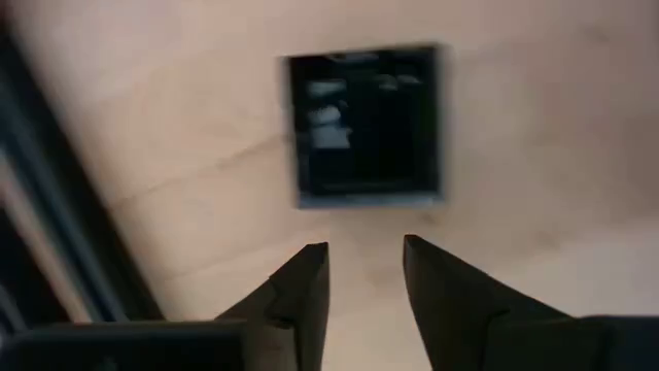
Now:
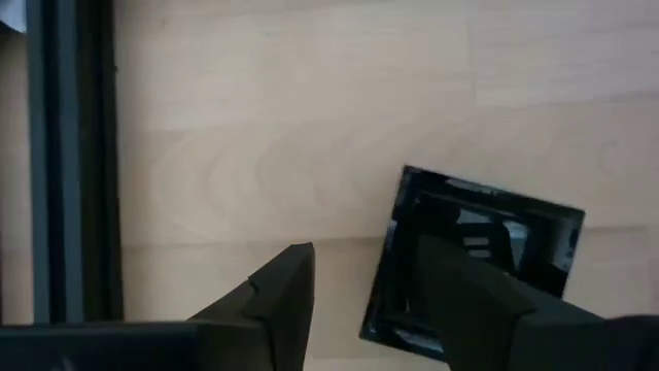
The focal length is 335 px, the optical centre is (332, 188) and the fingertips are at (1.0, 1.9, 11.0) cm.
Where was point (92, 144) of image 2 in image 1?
[46, 131]
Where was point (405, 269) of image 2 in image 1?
[313, 146]
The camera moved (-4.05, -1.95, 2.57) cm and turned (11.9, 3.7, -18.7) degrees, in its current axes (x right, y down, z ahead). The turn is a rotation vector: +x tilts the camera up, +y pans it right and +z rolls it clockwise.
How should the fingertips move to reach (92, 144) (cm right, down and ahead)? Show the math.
Same point in image 1: (46, 131)
Lens distortion: small
With the camera's turn undone = (46, 131) rotated by (-11.9, -3.7, 18.7) degrees = (44, 106)
Disparity in x = 44 - 92 = -48 px
Pixels from centre = 44 - 332 = -288 px
Depth = (focal length * move right - pixels from centre * move ahead) / disparity = (335 * (-4.05) - (-288) * 2.57) / (-48) = (-1356.75 - (-740.16)) / (-48) = -616.59 / (-48) = 12.8 cm
Right of the camera: about -9.3 cm
Down from the camera: about -1.7 cm
Offset = (right, down, depth) - fingertips = (-9.3, -1.7, 12.8) - (1.0, 1.9, 11.0) = (-10.3, -3.6, 1.8) cm
Between the fingers? no
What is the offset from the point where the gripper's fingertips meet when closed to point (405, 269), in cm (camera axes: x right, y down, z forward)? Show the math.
Same point in image 1: (313, 146)
Lens distortion: small
With the camera's turn undone = (313, 146) rotated by (-11.9, -3.7, 18.7) degrees = (295, 207)
Disparity in x = 295 - 405 = -110 px
Pixels from centre = 295 - 332 = -37 px
Depth = (focal length * move right - pixels from centre * move ahead) / disparity = (335 * (-4.05) - (-37) * 2.57) / (-110) = (-1356.75 - (-95.09)) / (-110) = -1261.66 / (-110) = 11.5 cm
Right of the camera = (x - centre x) * depth / focal length = (405 - 332) * 11.5 / 335 = 2.5 cm
Down from the camera = (y - centre y) * depth / focal length = (269 - 188) * 11.5 / 335 = 2.8 cm
Offset = (right, down, depth) - fingertips = (2.5, 2.8, 11.5) - (1.0, 1.9, 11.0) = (1.5, 0.9, 0.5) cm
Between the fingers? maybe
